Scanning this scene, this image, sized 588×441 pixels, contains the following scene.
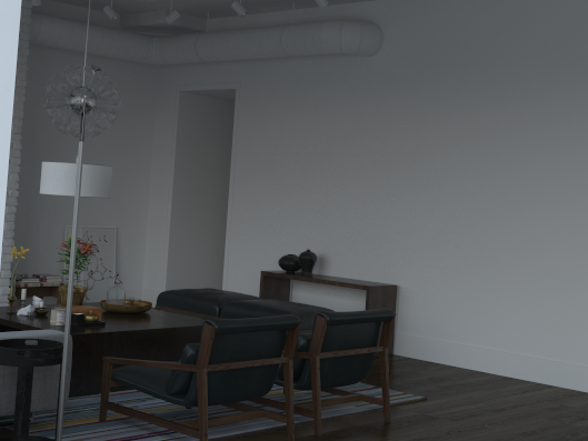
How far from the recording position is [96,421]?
5.73 meters

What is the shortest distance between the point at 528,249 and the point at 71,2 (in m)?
5.51

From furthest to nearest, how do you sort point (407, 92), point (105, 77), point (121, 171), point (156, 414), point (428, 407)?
point (121, 171) > point (407, 92) > point (105, 77) > point (428, 407) > point (156, 414)

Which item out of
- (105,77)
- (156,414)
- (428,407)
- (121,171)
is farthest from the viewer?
(121,171)

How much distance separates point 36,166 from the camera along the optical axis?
1034 centimetres

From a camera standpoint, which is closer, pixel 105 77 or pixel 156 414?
pixel 156 414

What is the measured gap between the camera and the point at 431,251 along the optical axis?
857 centimetres

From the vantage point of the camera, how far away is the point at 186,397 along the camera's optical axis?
5.25m

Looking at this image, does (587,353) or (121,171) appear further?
(121,171)

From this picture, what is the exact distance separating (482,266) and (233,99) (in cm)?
436

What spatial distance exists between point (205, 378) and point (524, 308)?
11.8 ft

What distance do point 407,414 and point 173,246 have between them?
5324 mm

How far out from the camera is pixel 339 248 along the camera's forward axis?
9322 mm

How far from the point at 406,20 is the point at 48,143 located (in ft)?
13.3

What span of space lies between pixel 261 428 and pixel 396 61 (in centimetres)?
423

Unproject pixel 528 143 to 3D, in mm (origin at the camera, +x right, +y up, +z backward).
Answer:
(1905, 621, -7898)

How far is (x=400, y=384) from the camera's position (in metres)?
7.39

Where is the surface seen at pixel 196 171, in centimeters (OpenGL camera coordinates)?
(-111, 56, -1134)

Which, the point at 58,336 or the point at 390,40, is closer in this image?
the point at 58,336

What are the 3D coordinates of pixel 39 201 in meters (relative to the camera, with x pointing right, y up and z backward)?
(-2.64, 0.20, -10.40)

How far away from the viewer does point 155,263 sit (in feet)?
37.0

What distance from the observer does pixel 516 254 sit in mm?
7965

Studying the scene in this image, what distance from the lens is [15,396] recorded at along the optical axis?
5.25 metres
